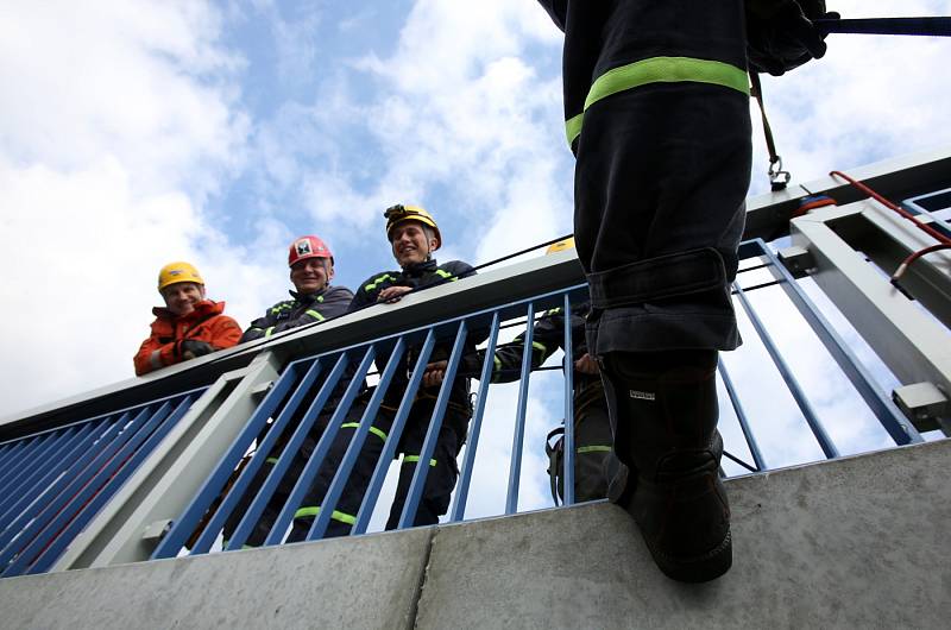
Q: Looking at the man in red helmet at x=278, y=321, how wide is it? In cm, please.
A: 48.9 centimetres.
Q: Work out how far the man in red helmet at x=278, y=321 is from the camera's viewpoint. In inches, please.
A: 112.9 inches.
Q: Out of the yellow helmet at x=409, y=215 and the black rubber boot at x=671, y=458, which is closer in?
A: The black rubber boot.
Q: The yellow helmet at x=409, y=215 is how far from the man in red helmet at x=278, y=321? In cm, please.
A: 74.9 centimetres.
